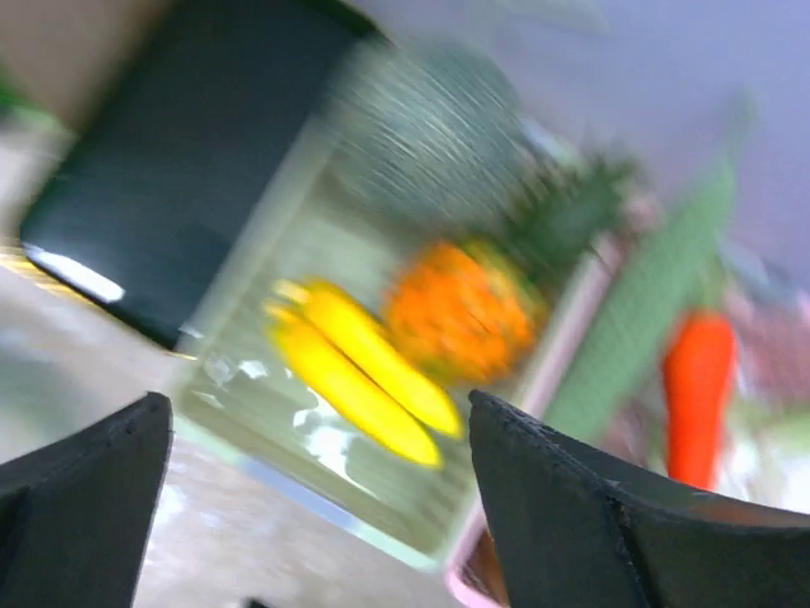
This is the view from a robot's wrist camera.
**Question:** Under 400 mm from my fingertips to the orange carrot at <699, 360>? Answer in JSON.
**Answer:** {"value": true}

